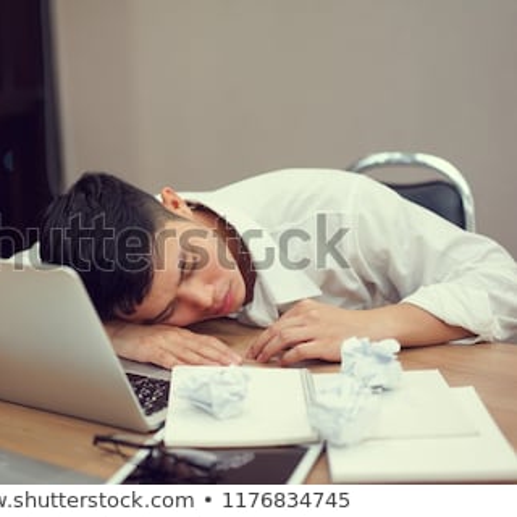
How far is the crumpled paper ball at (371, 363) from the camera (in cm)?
93.2
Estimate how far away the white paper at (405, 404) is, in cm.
87.3
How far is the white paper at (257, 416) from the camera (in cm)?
88.0
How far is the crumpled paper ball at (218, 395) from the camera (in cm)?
88.9
